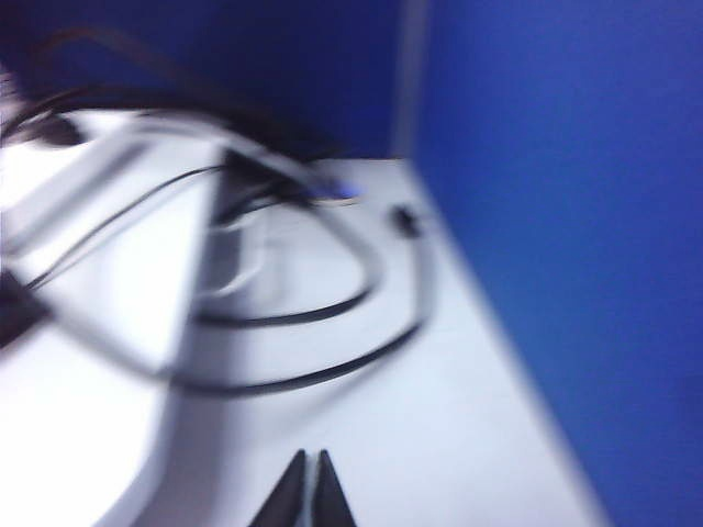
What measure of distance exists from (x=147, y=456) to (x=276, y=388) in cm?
10.1

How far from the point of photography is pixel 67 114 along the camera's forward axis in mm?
420

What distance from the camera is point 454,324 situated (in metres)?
0.357

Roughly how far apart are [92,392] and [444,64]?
1.160 ft

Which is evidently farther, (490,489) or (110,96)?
(110,96)

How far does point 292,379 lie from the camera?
0.969 feet

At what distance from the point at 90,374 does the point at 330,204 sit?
1.013 ft

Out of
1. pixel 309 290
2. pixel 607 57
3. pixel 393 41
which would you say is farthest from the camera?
pixel 393 41

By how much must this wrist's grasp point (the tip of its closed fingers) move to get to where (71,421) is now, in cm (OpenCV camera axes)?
(-10.6, 2.7, 10.5)

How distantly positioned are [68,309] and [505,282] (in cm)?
25.3

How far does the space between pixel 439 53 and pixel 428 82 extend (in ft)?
0.139

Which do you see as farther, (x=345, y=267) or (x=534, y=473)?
(x=345, y=267)

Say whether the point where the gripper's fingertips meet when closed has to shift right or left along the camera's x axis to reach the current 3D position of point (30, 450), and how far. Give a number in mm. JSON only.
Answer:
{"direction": "left", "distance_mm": 114}

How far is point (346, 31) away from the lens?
1.617 feet

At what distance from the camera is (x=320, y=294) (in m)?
0.376

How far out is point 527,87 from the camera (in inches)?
10.70

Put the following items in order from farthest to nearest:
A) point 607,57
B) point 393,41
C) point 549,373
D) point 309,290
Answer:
point 393,41 → point 309,290 → point 549,373 → point 607,57

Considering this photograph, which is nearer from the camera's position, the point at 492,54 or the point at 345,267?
the point at 492,54

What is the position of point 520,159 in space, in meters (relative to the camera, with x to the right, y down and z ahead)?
(0.094, -0.059, 0.290)

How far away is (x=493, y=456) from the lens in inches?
10.46

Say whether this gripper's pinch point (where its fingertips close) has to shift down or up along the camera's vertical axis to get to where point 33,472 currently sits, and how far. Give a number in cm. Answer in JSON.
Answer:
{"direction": "down", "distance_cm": 4.0}

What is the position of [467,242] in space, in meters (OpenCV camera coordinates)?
(0.086, -0.015, 0.391)

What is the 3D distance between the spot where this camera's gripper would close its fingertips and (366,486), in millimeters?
165

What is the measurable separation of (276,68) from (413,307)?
29.6 centimetres

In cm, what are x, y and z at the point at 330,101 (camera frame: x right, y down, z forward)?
(-3.0, -17.4, 54.2)

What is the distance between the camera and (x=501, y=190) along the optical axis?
0.321 metres

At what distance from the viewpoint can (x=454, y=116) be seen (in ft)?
1.320
